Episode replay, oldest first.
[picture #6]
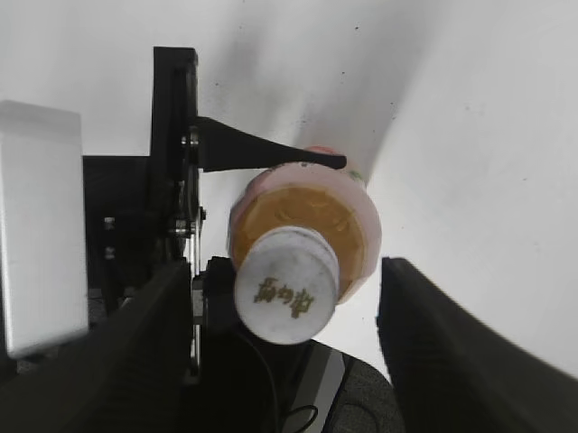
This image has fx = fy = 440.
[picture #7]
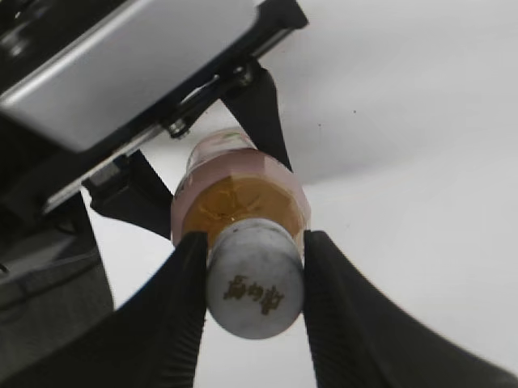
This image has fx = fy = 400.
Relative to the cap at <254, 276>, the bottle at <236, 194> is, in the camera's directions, 0.7 centimeters to the left, 2.1 centimeters up and 4.2 centimeters forward.
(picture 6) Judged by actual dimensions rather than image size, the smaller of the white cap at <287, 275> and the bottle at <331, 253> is the white cap.
